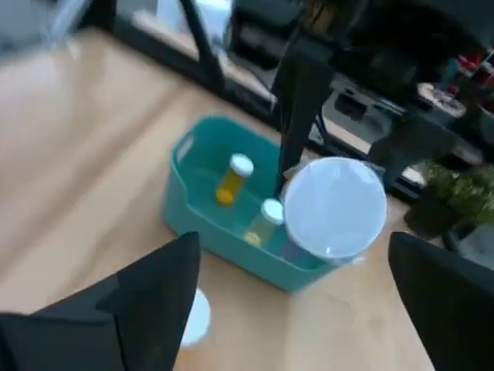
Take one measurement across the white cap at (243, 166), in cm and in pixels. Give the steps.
Real span ≈ 2.9 cm
Edges: (232, 155), (250, 173)
Span in pixels = √((250 - 232)² + (173 - 155)²) = 25 px
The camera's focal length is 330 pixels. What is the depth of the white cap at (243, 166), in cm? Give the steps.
Depth = focal length × real span / span in pixels = 330 × 2.9 / 25 = 38.3 cm
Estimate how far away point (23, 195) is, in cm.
29.1
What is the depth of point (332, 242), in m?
0.141
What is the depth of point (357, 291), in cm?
41.2
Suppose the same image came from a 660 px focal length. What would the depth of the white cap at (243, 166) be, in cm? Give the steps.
Depth = focal length × real span / span in pixels = 660 × 2.9 / 25 = 76.6 cm
